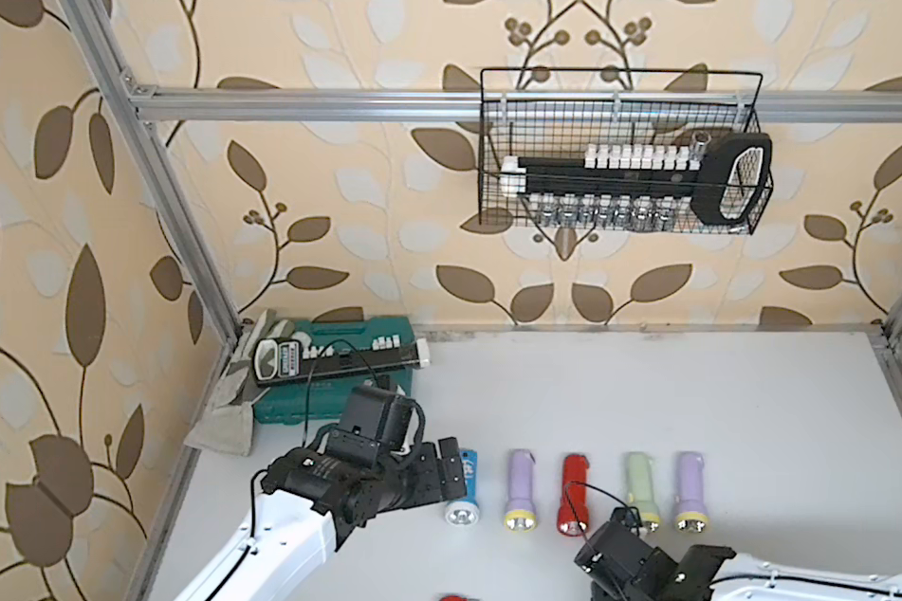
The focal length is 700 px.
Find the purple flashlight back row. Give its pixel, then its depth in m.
(521, 516), 0.968 m
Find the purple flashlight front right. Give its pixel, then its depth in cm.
(690, 516), 96.1 cm
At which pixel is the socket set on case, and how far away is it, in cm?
(271, 361), 109.6 cm
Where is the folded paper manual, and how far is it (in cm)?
(228, 427), 109.3 cm
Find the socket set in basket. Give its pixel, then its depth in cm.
(725, 178), 84.8 cm
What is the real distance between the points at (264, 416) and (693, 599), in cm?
72.9
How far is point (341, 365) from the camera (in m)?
1.086
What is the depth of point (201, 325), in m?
1.199
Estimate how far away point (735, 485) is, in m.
1.017
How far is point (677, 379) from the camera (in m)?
1.224
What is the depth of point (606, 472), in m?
1.030
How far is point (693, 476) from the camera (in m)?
1.011
